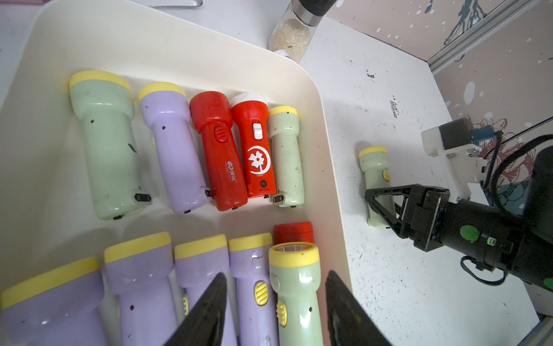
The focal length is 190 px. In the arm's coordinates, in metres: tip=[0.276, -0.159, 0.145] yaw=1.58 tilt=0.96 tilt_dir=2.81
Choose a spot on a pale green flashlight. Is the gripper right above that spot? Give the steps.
Pale green flashlight: pixel (296, 288)
Going straight down, the gripper lands at: (229, 269)
Error right in the picture ≈ 0.044 m
Error up in the picture ≈ -0.011 m
Picture right, in the arm's axes = (cos(yaw), sin(yaw)) = (cos(1.58), sin(1.58)) = (-0.009, 1.000)
Picture up, in the arm's axes = (-sin(yaw), cos(yaw)) = (-1.000, -0.009)
Move = error right × picture right + error up × picture up = 0.044 × (-0.009, 1.000) + (-0.011) × (-1.000, -0.009) = (0.011, 0.044) m
New position = tip + move = (0.276, -0.159) + (0.011, 0.044) = (0.287, -0.115) m
Length of the move = √(0.011² + 0.044²) = 0.045 m
Lined up (within 0.02 m)? 0.045 ≥ 0.02, so no
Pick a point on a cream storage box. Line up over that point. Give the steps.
Cream storage box: pixel (320, 120)
Going straight down, the gripper lands at: (229, 269)
Error right in the picture ≈ 0.086 m
Error up in the picture ≈ 0.152 m
Picture right, in the arm's axes = (cos(yaw), sin(yaw)) = (cos(1.58), sin(1.58)) = (-0.009, 1.000)
Picture up, in the arm's axes = (-sin(yaw), cos(yaw)) = (-1.000, -0.009)
Move = error right × picture right + error up × picture up = 0.086 × (-0.009, 1.000) + 0.152 × (-1.000, -0.009) = (-0.153, 0.085) m
New position = tip + move = (0.276, -0.159) + (-0.153, 0.085) = (0.123, -0.074) m
Length of the move = √((-0.153)² + 0.085²) = 0.175 m
Lined up already (within 0.02 m)? 0.175 ≥ 0.02, so no
